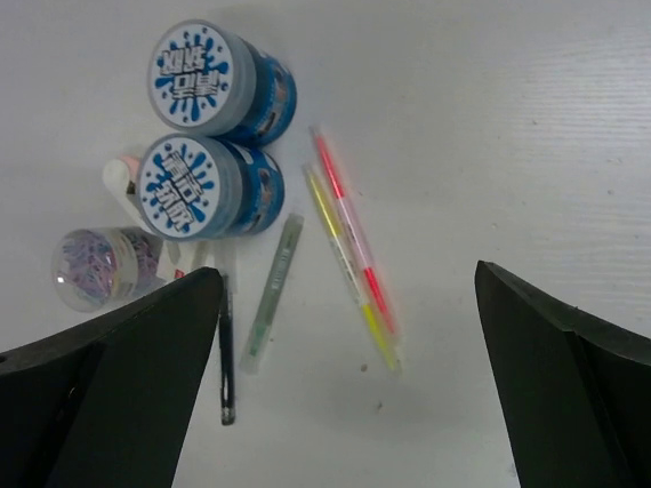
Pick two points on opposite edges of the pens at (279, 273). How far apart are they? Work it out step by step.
Real size ≈ 12.3 cm
Endpoints: (247, 373), (298, 215)
Size in pixels = sqrt((298 - 247)^2 + (373 - 215)^2) = 166 px
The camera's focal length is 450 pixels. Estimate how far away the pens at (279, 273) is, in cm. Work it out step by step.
Depth = focal length * real size / size in pixels = 450 * 12.3 / 166 = 33.3 cm
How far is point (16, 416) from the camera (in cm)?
6.3
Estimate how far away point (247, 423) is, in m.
0.33
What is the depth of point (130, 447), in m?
0.09
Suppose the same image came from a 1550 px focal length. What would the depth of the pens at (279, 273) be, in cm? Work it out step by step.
Depth = focal length * real size / size in pixels = 1550 * 12.3 / 166 = 114.8 cm
